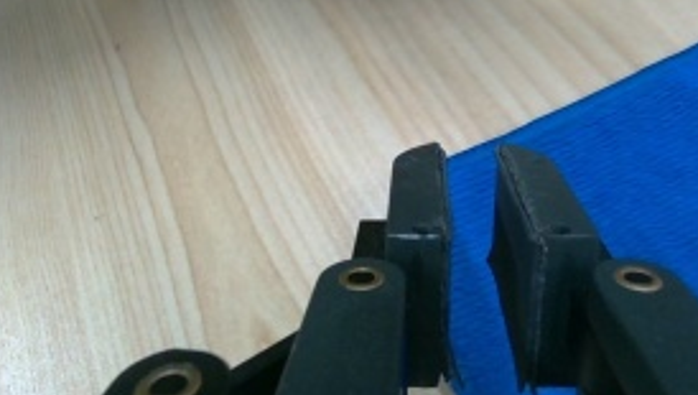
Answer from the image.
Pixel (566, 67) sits 0.16 m from the camera.
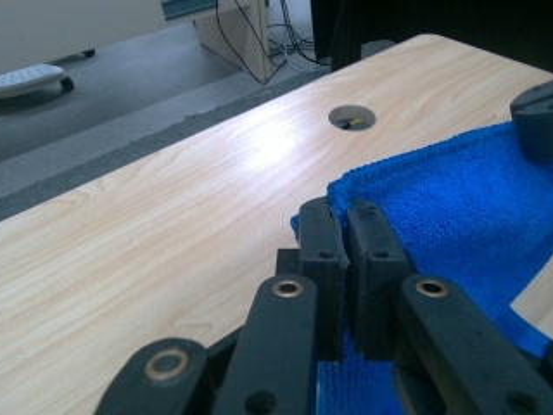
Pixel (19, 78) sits 1.53 m from the camera.
